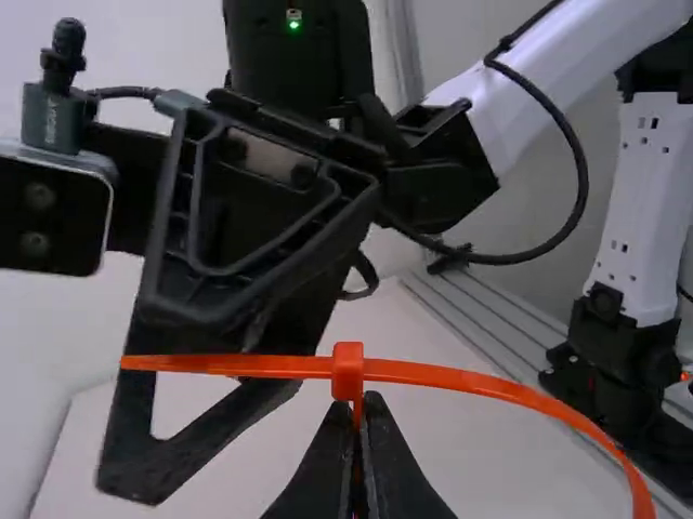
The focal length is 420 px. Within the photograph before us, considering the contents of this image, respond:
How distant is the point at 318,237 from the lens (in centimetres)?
11.0

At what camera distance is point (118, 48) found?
0.634m

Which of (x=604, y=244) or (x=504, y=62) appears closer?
(x=504, y=62)

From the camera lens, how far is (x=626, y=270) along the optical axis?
0.373 metres

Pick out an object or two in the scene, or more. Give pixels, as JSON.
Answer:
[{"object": "orange-red cable tie", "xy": [456, 377]}]

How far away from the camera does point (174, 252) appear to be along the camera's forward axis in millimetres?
84

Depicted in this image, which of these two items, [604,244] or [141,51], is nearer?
[604,244]

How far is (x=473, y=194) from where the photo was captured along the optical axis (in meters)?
0.245

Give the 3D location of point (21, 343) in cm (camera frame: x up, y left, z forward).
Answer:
(-13.9, 58.4, 72.9)

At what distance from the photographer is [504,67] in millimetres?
248

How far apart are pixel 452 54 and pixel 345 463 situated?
0.816 metres

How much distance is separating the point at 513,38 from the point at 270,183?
22.0 cm

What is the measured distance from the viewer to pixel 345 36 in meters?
0.212

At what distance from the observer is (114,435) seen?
3.84 inches

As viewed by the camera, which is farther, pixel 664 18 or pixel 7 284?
pixel 7 284

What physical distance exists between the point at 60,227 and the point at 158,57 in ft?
2.078

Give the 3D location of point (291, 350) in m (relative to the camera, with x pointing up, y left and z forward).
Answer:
(-0.032, 0.023, 0.154)

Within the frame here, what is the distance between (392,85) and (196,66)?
0.352 metres
